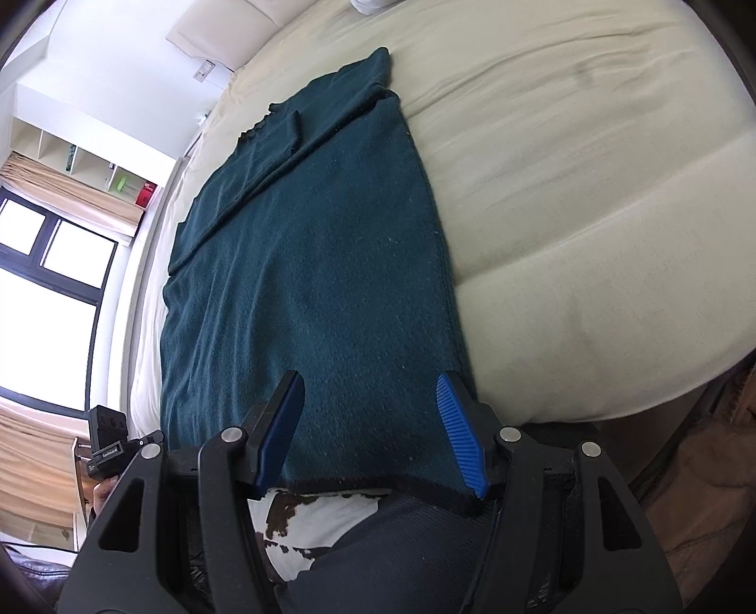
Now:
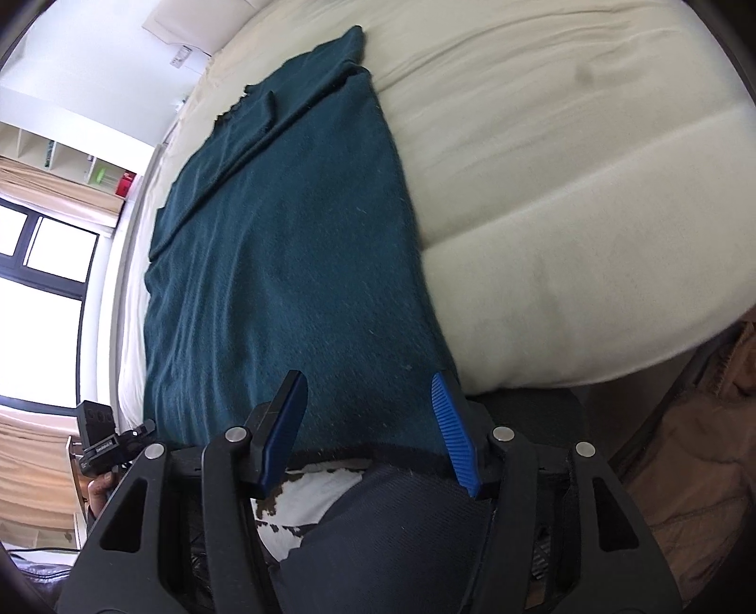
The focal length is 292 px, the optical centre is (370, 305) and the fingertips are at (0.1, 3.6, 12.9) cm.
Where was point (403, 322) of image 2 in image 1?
[436, 358]
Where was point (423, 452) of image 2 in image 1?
[446, 488]
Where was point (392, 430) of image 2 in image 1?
[418, 463]
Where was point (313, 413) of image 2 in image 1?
[337, 443]
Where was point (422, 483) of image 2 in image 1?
[446, 517]
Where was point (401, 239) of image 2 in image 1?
[434, 273]
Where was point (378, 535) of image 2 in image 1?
[398, 564]
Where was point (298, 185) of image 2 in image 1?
[326, 210]
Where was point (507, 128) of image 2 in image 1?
[538, 159]
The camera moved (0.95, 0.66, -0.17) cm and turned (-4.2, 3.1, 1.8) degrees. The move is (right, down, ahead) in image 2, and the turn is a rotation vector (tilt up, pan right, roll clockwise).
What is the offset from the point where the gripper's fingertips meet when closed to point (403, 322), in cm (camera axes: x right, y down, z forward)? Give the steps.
Same point in image 1: (436, 358)
Lens distortion: too large to triangulate
Estimated depth ≈ 15.6 cm
Right of the camera = (x - centre x) · depth / focal length = (403 - 370) · 15.6 / 292 = 1.8 cm
Down from the camera = (y - centre y) · depth / focal length = (322 - 305) · 15.6 / 292 = 0.9 cm
From the fingertips = (right, down, depth) - fingertips = (1.8, 0.9, 15.6) - (0.1, 3.6, 12.9) = (1.7, -2.7, 2.7) cm
Would the fingertips close on that exact spot? no
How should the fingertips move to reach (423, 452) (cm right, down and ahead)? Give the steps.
Same point in image 1: (446, 488)
Lens distortion: too large to triangulate
Estimated depth ≈ 14.0 cm
Right of the camera ≈ 2.8 cm
Down from the camera ≈ 7.9 cm
From the fingertips = (right, down, depth) - fingertips = (2.8, 7.9, 14.0) - (0.1, 3.6, 12.9) = (2.7, 4.3, 1.1) cm
Would the fingertips close on that exact spot? no
